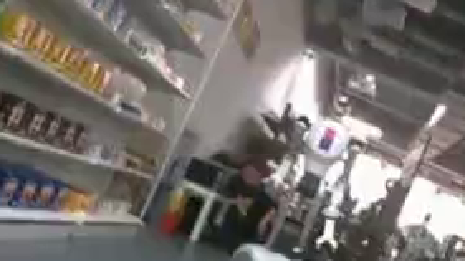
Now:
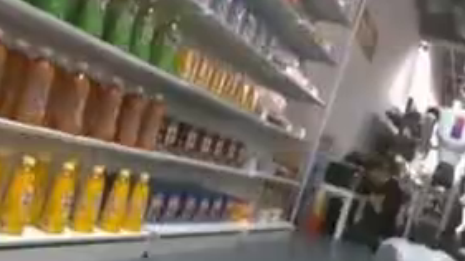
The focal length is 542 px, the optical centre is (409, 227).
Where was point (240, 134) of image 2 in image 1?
[83, 117]
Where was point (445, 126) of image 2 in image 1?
[315, 136]
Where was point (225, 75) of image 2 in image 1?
[68, 48]
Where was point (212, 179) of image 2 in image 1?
[43, 161]
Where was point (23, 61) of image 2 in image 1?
out of view
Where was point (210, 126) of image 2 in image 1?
[44, 103]
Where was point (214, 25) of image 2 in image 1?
out of view
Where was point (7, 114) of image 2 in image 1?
out of view
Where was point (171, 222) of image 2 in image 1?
out of view
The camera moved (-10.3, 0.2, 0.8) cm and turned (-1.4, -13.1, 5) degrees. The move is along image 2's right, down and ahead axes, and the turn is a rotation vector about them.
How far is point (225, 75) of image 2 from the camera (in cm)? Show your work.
Match in image 1: (68, 48)
Lens distortion: too large to triangulate
Estimated depth ≈ 270.0 cm
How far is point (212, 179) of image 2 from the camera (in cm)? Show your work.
Match in image 1: (43, 161)
Lens distortion: too large to triangulate
Estimated depth ≈ 289.4 cm
